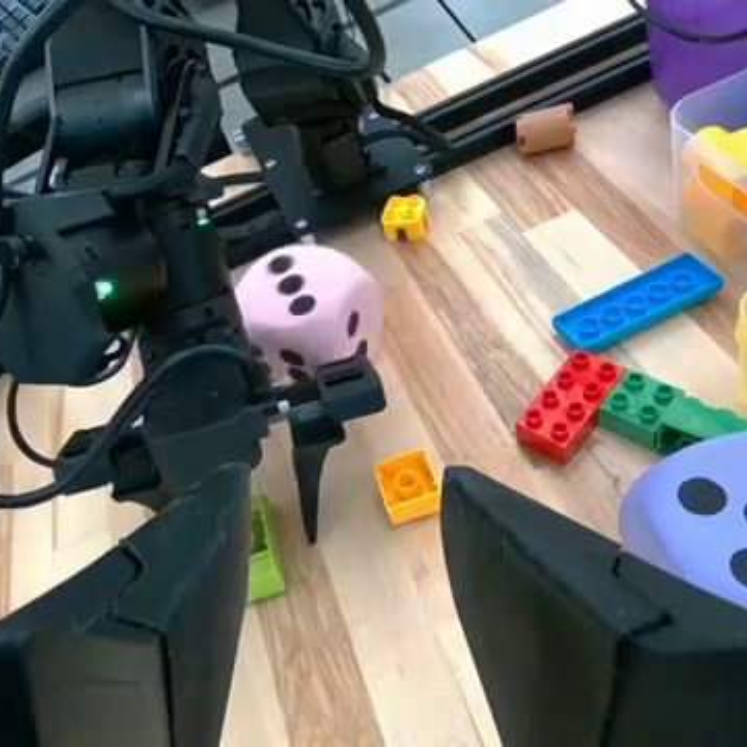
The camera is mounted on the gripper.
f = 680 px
Input: Give the distance from the end effector fingertips to the pink die located at 310,297.
Output: 31.8 centimeters.
Input: For alignment with the blue block located at 683,281, is a left correction of the hand required?
Output: No.
Input: Alignment to the green block located at 268,577, two components please: lateral and vertical.
Output: Left 2.1 centimeters / down 18.5 centimeters.
Input: How far are the gripper fingertips from the red block located at 559,422?
Output: 30.1 centimeters.
Input: how far forward must the claw go to be level with the blue block located at 683,281
Output: 31.9 centimeters.
Input: What's the depth to the green block located at 268,577?
Output: 38.2 centimeters.
